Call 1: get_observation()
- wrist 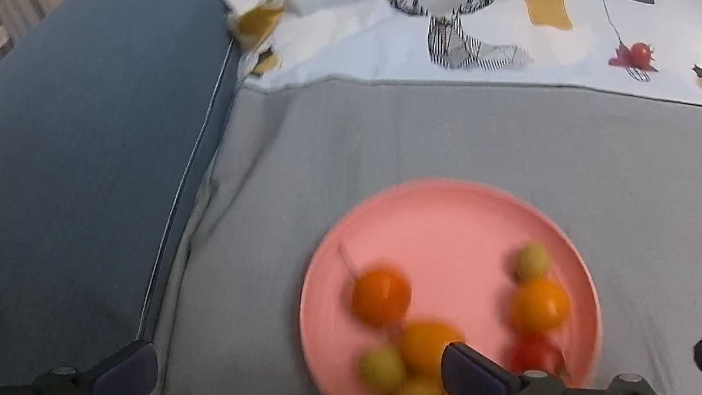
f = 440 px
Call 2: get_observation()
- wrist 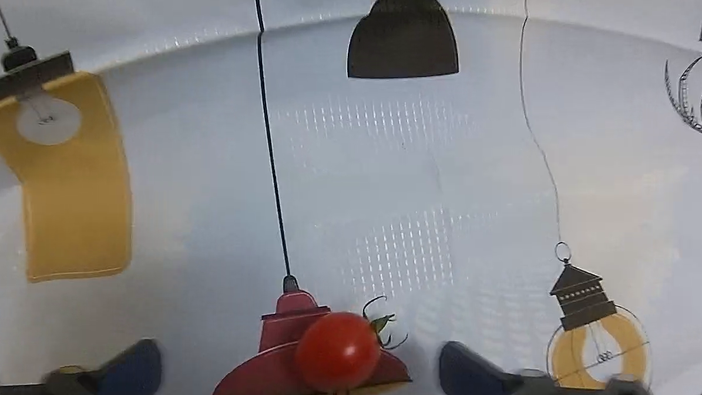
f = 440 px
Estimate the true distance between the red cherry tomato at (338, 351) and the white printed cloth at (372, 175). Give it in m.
0.085
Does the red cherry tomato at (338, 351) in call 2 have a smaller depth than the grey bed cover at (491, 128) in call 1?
yes
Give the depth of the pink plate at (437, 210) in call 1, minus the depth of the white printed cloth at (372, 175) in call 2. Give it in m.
0.120
